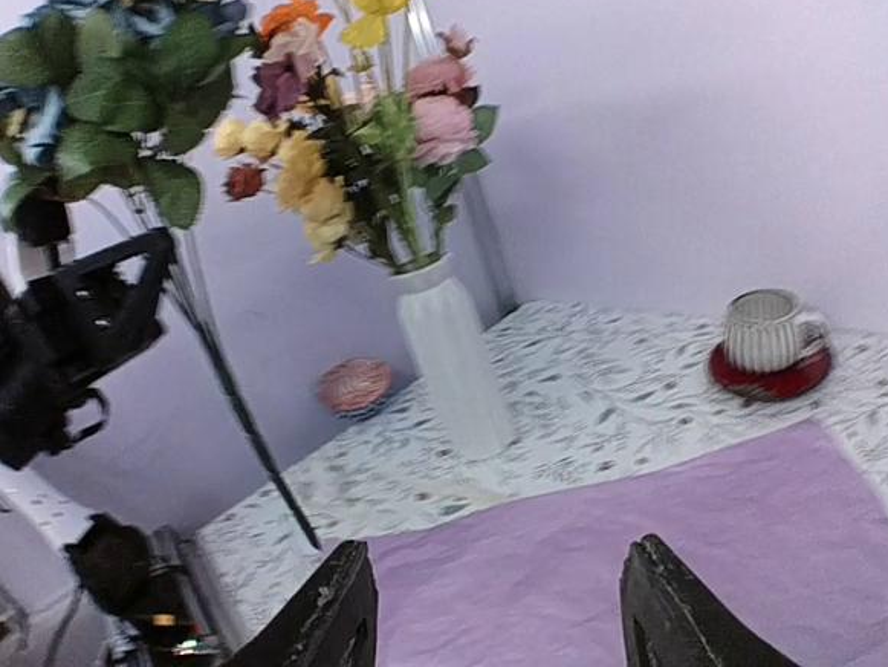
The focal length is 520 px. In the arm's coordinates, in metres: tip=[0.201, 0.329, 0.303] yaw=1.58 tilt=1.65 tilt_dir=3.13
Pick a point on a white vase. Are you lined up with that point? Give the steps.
White vase: pixel (436, 308)
Where the gripper would land if it went straight down: below the image
Gap right in the image ≈ -0.086 m
Gap up in the image ≈ 0.417 m
Image right, in the arm's axes = (cos(yaw), sin(yaw)) = (cos(1.58), sin(1.58)) = (-0.009, 1.000)
Image up, in the arm's axes = (-sin(yaw), cos(yaw)) = (-1.000, -0.009)
Move = gap right * image right + gap up * image up = -0.086 * (-0.009, 1.000) + 0.417 * (-1.000, -0.009) = (-0.416, -0.090) m
Goal = tip + move = (0.201, 0.329) + (-0.416, -0.090) = (-0.215, 0.239) m
Length of the move = sqrt((-0.416)^2 + (-0.090)^2) = 0.426 m
Lined up (within 0.02 m)? 0.426 >= 0.02, so no
